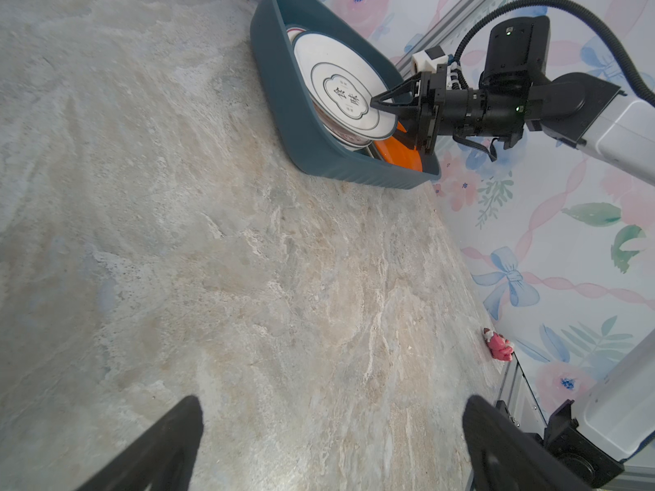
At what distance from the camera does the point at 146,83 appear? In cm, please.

24.9 cm.

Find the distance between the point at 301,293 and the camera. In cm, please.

Roughly 28.5 cm from the viewpoint.

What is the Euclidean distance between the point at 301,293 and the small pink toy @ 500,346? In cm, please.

About 48.8 cm.

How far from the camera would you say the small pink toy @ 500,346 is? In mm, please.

The depth is 549 mm.

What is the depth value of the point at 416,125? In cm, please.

Looks like 42.7 cm.

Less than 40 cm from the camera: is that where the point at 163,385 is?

Yep.

